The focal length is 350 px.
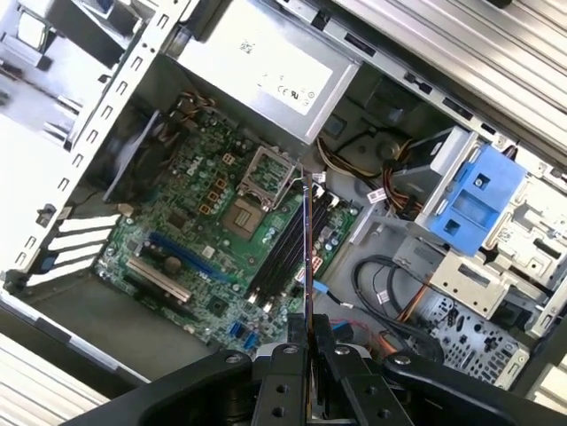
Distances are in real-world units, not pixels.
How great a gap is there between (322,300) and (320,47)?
0.973 feet

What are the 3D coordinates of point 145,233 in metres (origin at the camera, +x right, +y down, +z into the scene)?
(-0.171, 0.021, 0.433)

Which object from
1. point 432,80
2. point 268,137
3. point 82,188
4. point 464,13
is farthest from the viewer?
point 464,13

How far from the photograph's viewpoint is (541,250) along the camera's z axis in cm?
28.8

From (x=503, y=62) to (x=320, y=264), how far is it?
0.334m

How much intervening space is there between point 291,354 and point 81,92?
1.474 feet

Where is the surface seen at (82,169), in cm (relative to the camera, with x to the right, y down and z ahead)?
(-15.9, -3.7, 27.4)

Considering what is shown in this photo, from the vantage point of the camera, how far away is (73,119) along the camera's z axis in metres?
0.420

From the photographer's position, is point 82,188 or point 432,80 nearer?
point 432,80

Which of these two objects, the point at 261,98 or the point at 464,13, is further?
the point at 464,13

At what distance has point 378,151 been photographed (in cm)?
43.5

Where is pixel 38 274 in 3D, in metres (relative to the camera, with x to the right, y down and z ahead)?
(-0.217, 0.051, 0.307)

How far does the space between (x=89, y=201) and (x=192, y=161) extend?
137mm

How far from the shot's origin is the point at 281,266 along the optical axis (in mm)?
428

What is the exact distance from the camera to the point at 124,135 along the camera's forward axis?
28.9 cm

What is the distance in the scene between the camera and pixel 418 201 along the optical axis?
414 millimetres

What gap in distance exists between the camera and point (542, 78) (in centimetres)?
42.4

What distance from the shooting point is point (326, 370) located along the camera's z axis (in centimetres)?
11.2

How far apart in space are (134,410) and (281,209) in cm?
35.4

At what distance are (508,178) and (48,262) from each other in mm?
395

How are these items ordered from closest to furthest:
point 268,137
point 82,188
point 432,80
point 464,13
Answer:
point 432,80, point 82,188, point 268,137, point 464,13

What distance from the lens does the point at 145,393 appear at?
0.088 metres
